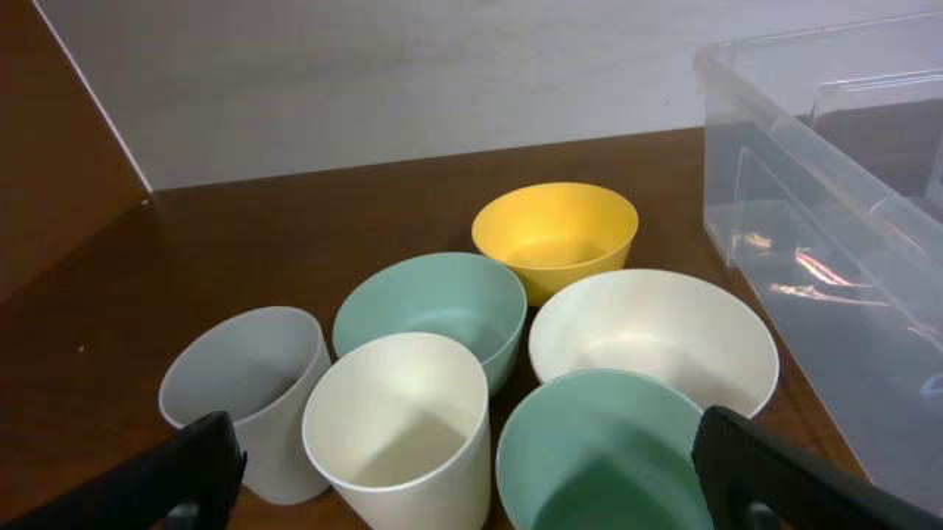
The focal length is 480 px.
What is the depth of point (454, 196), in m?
0.514
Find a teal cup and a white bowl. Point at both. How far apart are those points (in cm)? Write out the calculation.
Teal cup: at (450, 293), depth: about 34.5 cm
White bowl: at (640, 321), depth: about 29.6 cm
Offset in the image plane: about 12.1 cm
Depth offset = 34.5 - 29.6 = 4.9 cm
Distance = sqrt(offset in the image plane^2 + depth offset^2) = sqrt(12.1^2 + 4.9^2) = 13.1 cm
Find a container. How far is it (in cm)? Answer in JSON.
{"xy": [822, 147], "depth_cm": 19.7}
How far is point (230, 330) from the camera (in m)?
0.249
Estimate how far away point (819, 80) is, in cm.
34.2
